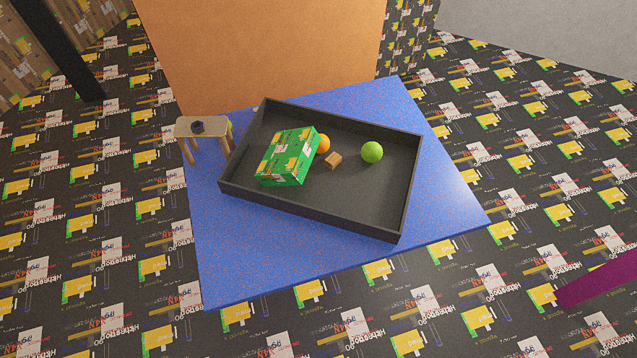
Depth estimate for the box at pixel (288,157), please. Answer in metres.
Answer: 1.18 metres
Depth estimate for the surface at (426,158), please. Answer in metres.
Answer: 1.32 metres
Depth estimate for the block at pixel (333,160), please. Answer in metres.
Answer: 1.27 metres
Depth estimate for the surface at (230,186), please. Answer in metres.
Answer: 1.17 metres
